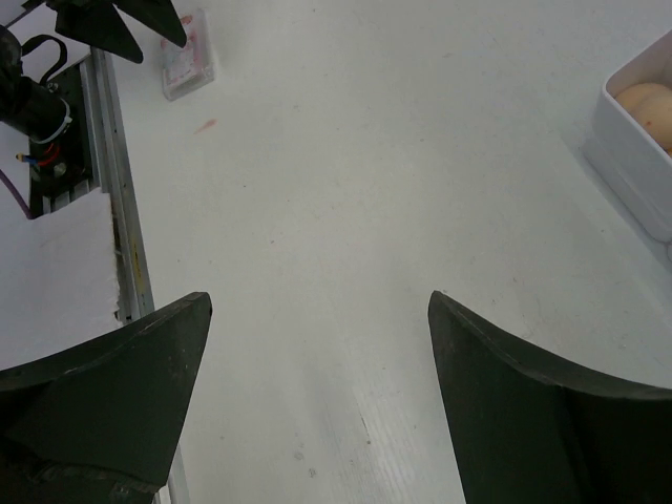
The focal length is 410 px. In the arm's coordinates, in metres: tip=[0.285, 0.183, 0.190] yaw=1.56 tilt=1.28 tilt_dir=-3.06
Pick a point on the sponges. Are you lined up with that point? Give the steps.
Sponges: at (646, 100)
Spot straight below the gripper: (398, 363)
Error right in the picture ≈ 0.166 m
Error up in the picture ≈ 0.135 m
Picture right, in the arm's axes = (cos(yaw), sin(yaw)) = (cos(1.56), sin(1.56)) = (0.011, 1.000)
Picture up, in the arm's axes = (-sin(yaw), cos(yaw)) = (-1.000, 0.011)
Move = error right × picture right + error up × picture up = 0.166 × (0.011, 1.000) + 0.135 × (-1.000, 0.011) = (-0.133, 0.167) m
Target = tip + move = (0.285, 0.183) + (-0.133, 0.167) = (0.152, 0.350) m
Distance to move = √((-0.133)² + 0.167²) = 0.213 m
Lined up (within 0.02 m)? 0.213 ≥ 0.02, so no
